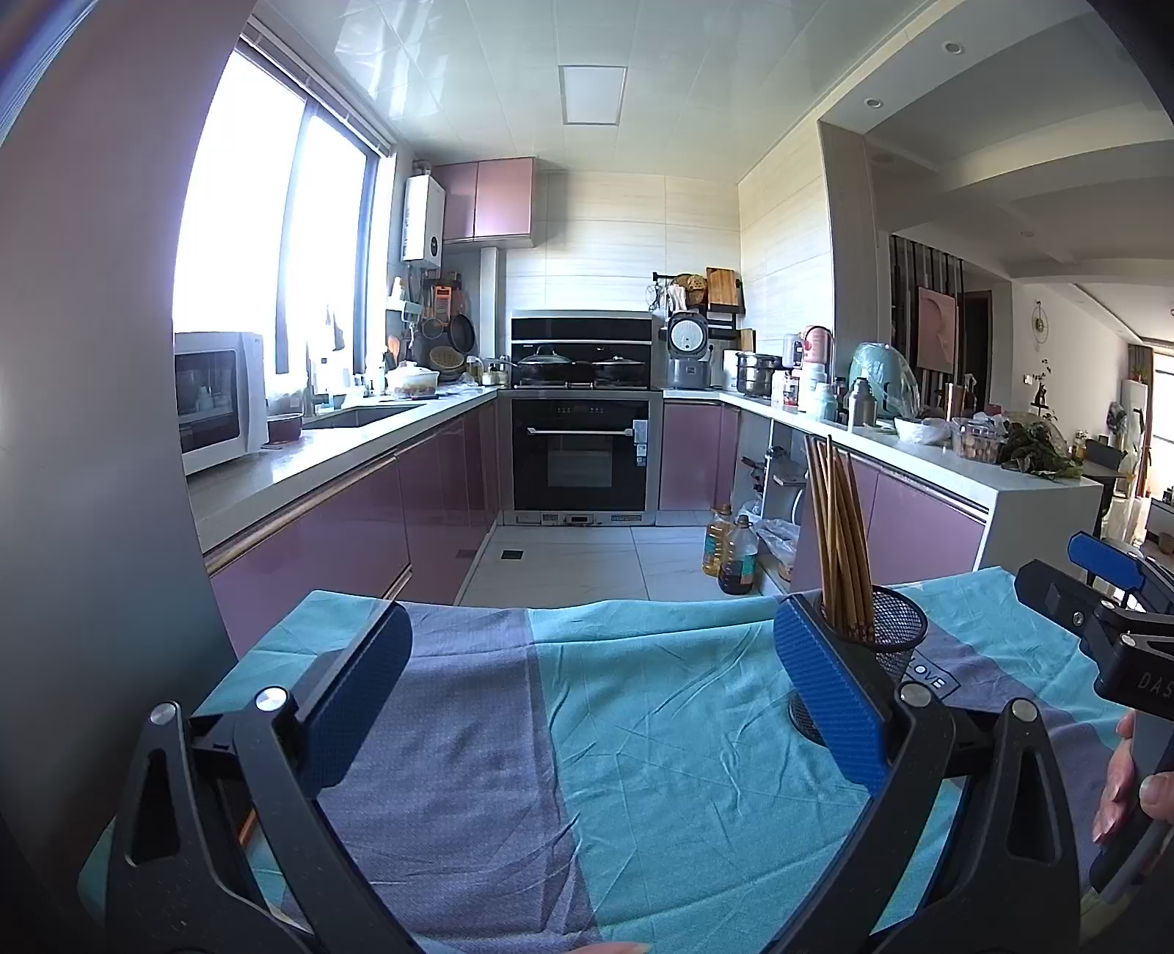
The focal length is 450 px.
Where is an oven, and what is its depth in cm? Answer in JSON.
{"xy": [580, 455], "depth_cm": 258.5}
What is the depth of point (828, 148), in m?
1.481
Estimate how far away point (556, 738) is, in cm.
28.6
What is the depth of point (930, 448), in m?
0.952
